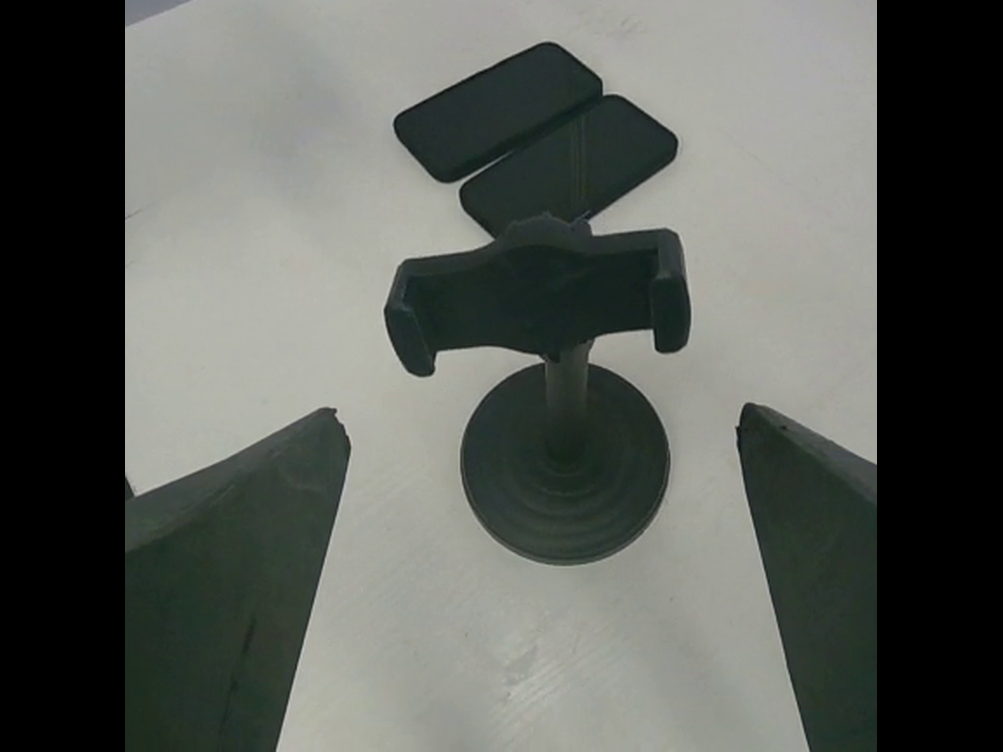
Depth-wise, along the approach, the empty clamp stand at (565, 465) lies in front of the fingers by 9.4 cm.
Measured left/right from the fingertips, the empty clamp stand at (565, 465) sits 1.0 cm to the right.
